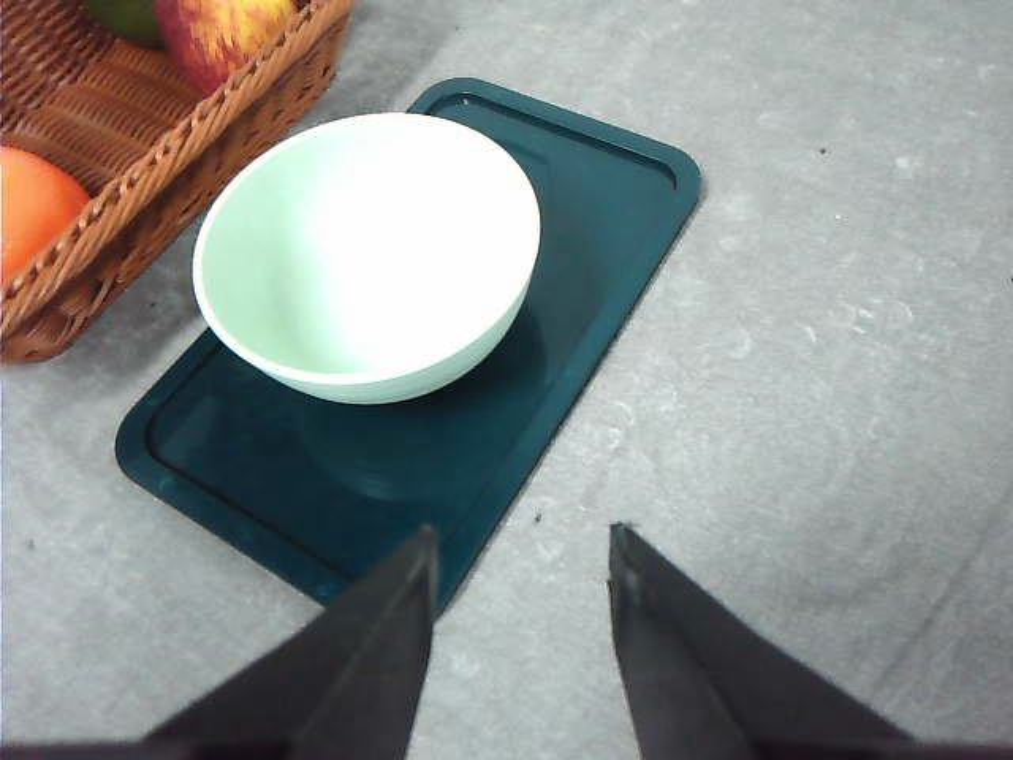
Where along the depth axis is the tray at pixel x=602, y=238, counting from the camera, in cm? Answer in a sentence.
That's 34.2 cm.
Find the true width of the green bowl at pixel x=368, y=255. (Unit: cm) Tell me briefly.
Around 12.9 cm across.
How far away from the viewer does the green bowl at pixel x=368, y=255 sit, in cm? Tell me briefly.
Approximately 32.6 cm.
